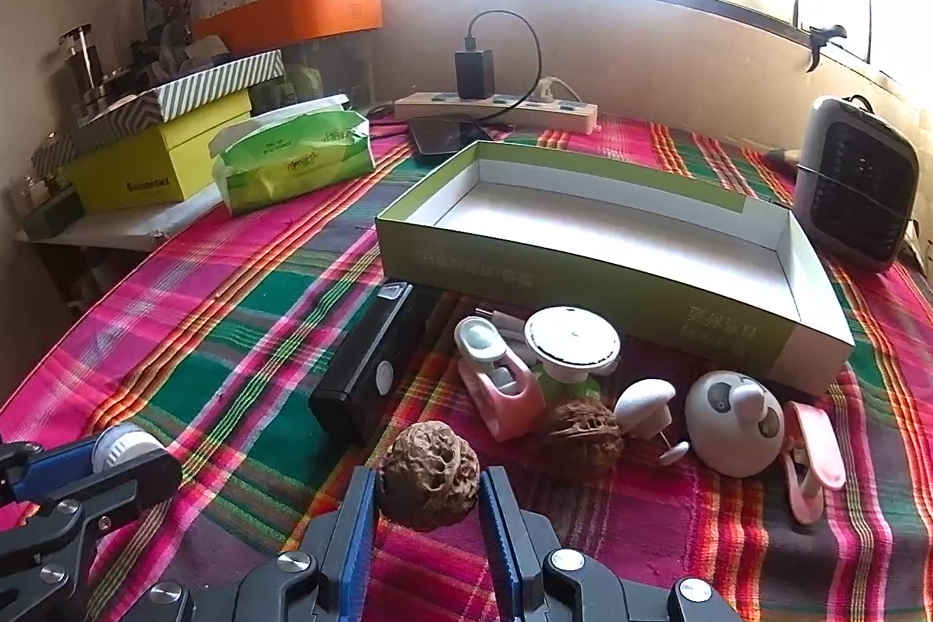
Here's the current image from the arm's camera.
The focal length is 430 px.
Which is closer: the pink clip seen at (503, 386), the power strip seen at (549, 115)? The pink clip is closer.
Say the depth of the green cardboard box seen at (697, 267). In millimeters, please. It's about 215 millimeters away.
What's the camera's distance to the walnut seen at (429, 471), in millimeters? The walnut seen at (429, 471) sits about 106 millimeters away.
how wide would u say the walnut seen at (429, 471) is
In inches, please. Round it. Approximately 1 inch.
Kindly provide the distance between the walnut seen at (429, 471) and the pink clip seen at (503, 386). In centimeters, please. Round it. My estimate is 5 centimeters.
